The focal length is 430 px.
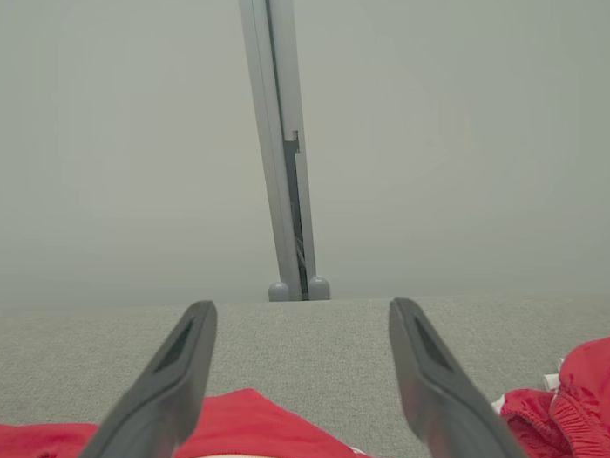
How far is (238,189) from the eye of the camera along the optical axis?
724mm

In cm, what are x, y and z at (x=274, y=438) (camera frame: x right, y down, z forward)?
(-1.6, 10.7, 21.0)

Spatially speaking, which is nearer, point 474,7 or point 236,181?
point 474,7

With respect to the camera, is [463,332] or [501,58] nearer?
[463,332]

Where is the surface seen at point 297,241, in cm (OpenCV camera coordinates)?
(-1.5, 2.2, 76.9)

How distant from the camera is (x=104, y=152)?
714 mm

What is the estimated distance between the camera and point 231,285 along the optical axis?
79.1 centimetres

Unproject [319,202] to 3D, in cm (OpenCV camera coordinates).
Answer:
(2.2, -4.3, 73.2)

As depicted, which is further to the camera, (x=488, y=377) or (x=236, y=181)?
(x=236, y=181)

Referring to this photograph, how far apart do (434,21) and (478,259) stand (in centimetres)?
38.0

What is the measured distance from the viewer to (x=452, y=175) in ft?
2.291

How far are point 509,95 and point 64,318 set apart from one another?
2.215 feet

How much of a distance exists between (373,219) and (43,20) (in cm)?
58.6

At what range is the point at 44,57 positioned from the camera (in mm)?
665

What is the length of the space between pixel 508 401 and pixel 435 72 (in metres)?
0.510

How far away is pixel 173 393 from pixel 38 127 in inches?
30.59

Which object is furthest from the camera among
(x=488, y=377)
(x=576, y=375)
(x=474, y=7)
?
(x=474, y=7)

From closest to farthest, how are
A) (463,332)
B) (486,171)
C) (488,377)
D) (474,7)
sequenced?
1. (488,377)
2. (463,332)
3. (474,7)
4. (486,171)

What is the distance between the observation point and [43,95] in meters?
0.687

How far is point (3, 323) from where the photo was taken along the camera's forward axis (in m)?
0.495

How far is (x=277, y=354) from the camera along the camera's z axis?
1.221 ft

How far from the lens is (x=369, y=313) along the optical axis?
44.3cm

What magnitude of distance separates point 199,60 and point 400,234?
418mm
